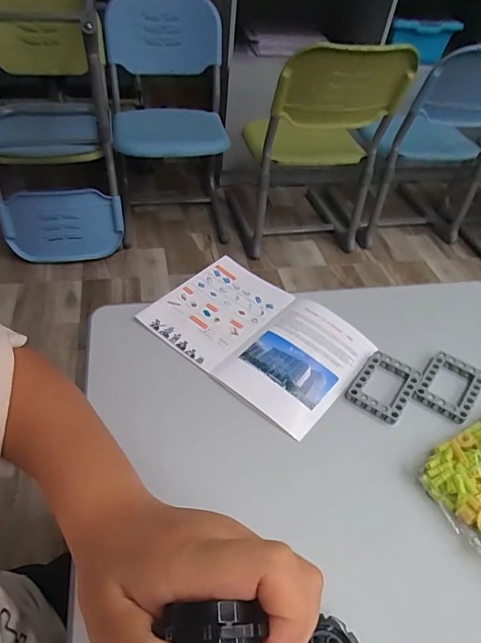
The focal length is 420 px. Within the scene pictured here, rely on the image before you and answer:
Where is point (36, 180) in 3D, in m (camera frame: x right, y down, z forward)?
(-0.734, -0.501, 1.505)

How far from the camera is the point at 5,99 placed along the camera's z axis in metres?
1.51

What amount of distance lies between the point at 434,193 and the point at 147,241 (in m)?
1.22

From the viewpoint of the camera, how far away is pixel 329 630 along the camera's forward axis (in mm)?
258

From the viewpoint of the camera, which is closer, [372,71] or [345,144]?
[372,71]

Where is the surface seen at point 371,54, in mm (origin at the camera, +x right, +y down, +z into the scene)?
(301, -619, 1060)

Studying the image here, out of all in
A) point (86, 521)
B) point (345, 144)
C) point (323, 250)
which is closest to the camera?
point (86, 521)

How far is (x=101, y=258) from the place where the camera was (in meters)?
1.44

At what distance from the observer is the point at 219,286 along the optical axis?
500 mm

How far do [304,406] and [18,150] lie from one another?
4.200 feet

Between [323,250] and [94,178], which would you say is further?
[323,250]

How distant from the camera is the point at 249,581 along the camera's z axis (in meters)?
0.14

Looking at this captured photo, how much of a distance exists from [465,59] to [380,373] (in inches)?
45.18

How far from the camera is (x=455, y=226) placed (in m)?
1.60

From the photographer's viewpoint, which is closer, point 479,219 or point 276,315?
point 276,315

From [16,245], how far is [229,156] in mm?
834

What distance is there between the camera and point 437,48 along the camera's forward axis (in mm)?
1564

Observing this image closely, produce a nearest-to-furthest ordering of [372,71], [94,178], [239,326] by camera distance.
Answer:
[239,326] < [372,71] < [94,178]

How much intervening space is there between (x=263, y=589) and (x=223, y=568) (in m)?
0.02

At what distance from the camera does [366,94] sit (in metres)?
1.17

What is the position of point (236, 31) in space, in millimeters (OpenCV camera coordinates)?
(-20, -922, 1431)

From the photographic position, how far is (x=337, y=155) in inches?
53.20

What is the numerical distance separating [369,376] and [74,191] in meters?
1.21
